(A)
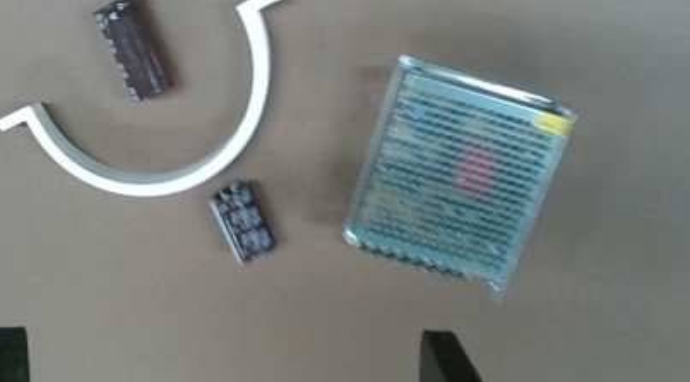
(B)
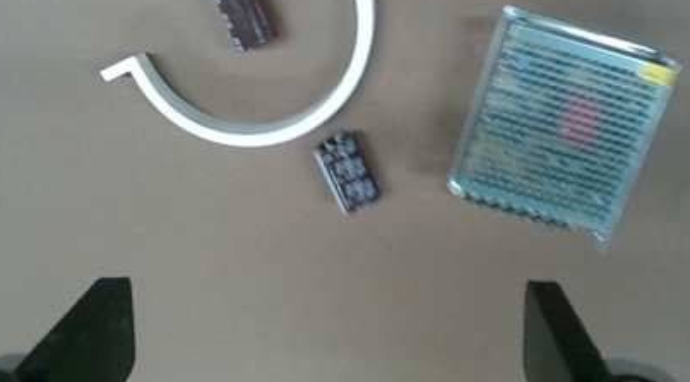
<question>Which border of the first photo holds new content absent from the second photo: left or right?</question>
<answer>right</answer>
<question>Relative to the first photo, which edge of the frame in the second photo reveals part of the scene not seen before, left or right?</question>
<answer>left</answer>
